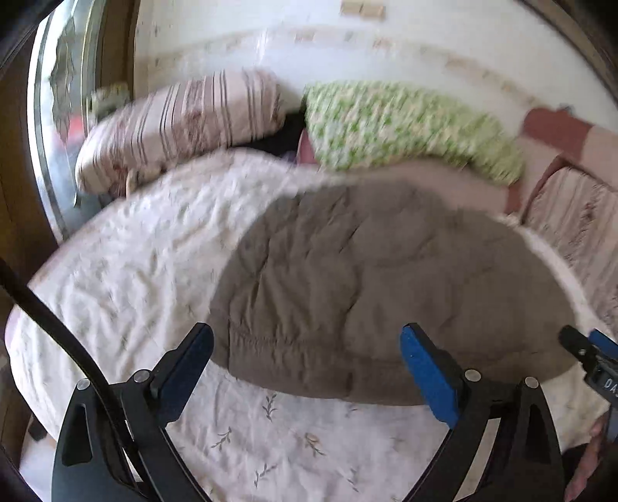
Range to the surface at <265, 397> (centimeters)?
19.2cm, roughly.

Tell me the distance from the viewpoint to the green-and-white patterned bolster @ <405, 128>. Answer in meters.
The camera is 0.514m from the green-and-white patterned bolster @ <405, 128>.

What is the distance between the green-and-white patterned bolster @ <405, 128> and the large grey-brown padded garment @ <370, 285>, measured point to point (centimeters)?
51.8cm

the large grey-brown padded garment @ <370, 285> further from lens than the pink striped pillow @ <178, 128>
nope

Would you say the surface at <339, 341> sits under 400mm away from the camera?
yep

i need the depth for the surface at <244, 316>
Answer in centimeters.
That's 18.2cm.

